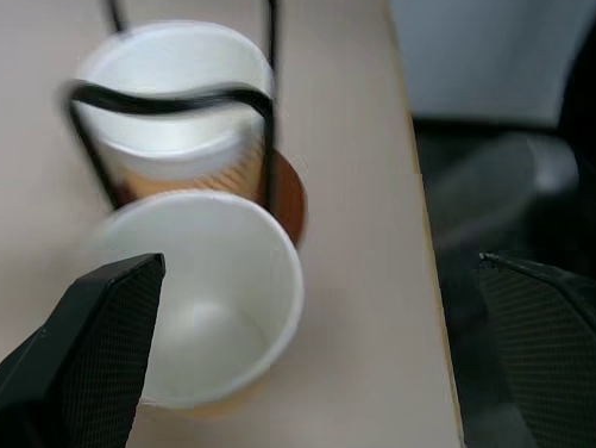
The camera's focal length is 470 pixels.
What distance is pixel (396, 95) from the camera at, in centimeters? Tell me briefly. Pixel (396, 95) sits 32 centimeters from the camera.
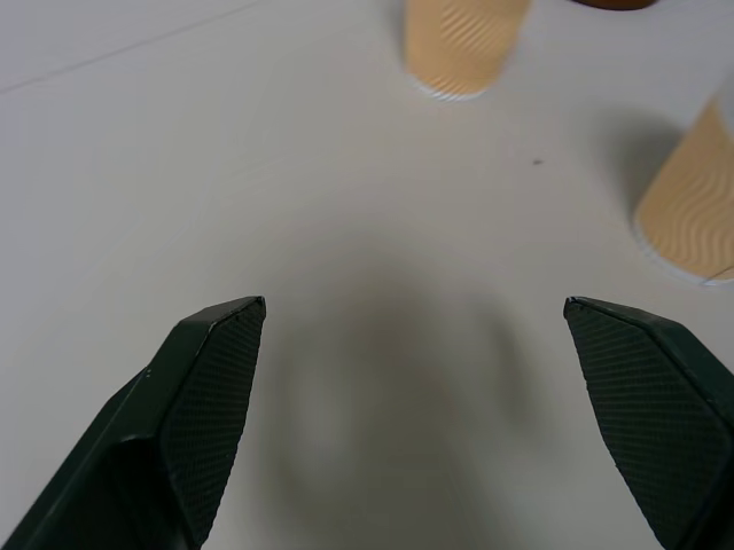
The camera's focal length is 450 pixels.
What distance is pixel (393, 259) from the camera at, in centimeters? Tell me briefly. Pixel (393, 259) sits 19 centimeters from the camera.
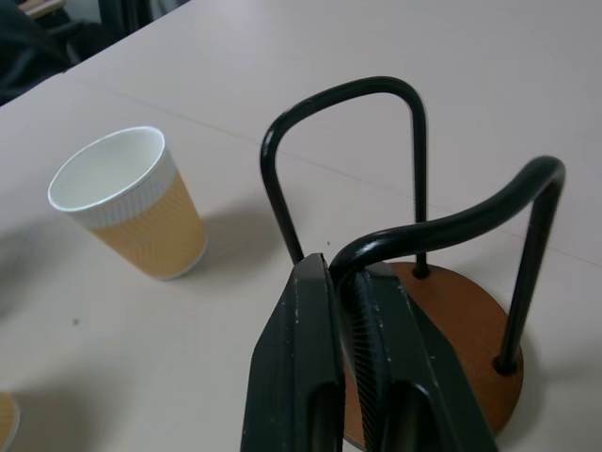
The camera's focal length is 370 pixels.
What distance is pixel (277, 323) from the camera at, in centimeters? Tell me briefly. Pixel (277, 323) sits 7 centimeters from the camera.
